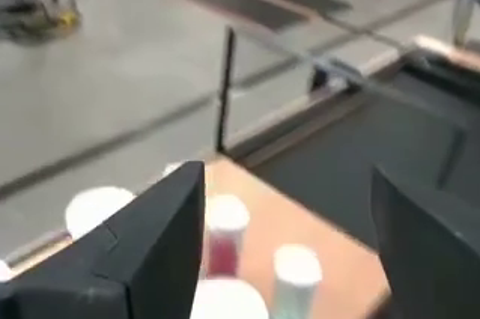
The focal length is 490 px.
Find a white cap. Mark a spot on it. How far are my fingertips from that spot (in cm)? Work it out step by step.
Where the fingertips would meet: at (290, 183), depth ≈ 11.0 cm
White cap: at (95, 205), depth ≈ 30.7 cm
Forward = object depth - fingertip depth = 30.7 - 11.0 = 19.7 cm
Right of the fingertips ≈ -10.4 cm
Down from the fingertips ≈ 4.8 cm
Straight-line distance = √(forward² + right² + down²) = √(19.7² + (-10.4)² + 4.8²) = 22.8 cm
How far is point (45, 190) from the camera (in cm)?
173.4
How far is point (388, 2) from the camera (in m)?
3.861
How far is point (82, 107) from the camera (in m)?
2.219
